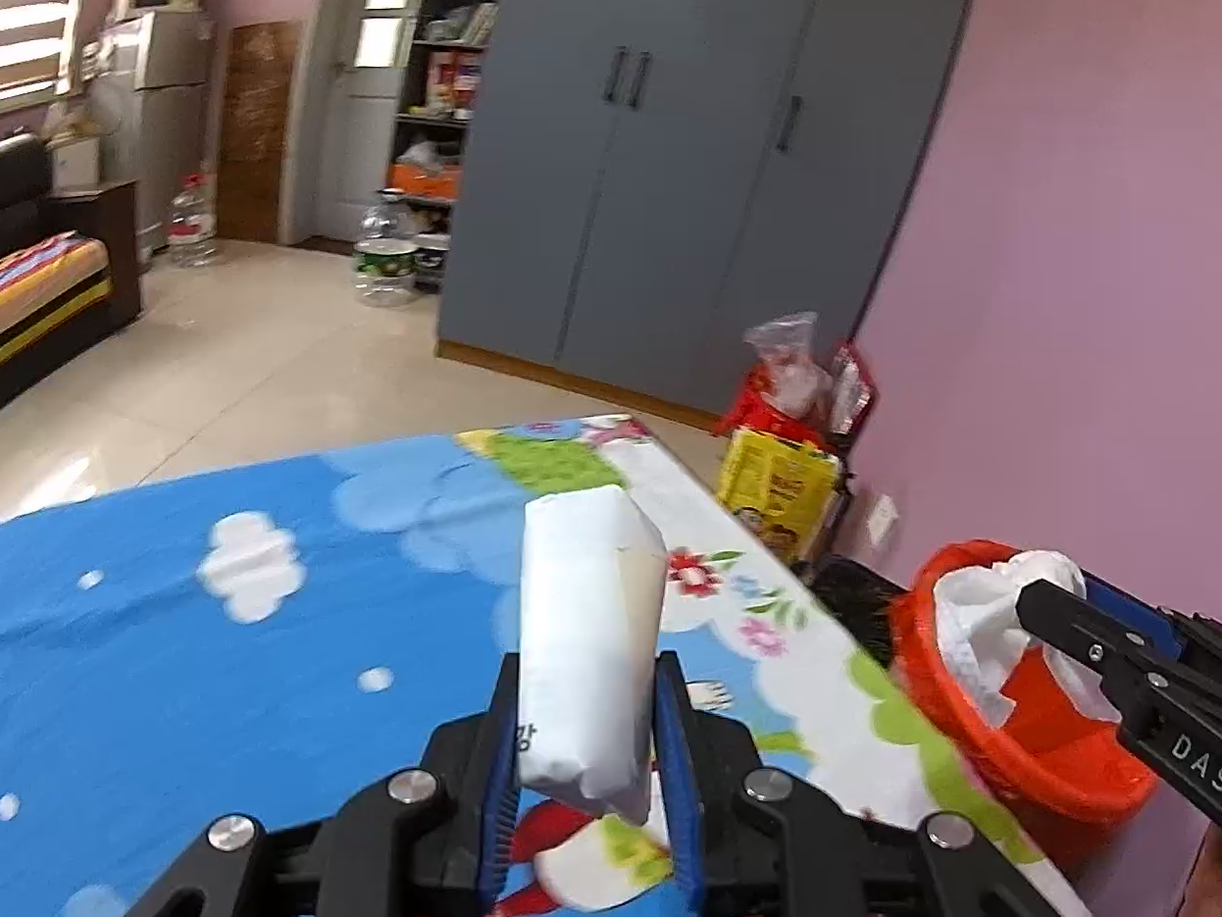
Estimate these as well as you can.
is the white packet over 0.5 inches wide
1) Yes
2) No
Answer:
1)
